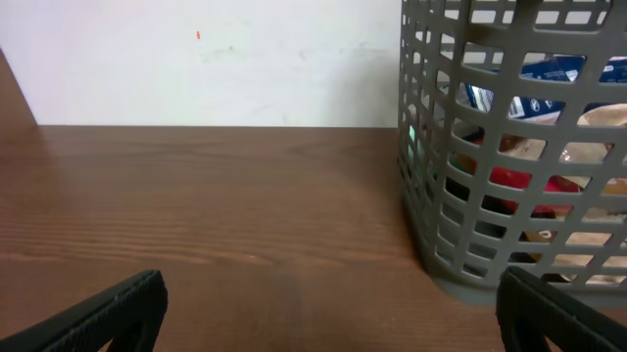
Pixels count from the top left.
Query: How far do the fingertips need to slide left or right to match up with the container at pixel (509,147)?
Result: My estimate is 12.4 cm right.
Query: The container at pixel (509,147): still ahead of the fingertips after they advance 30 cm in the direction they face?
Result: nope
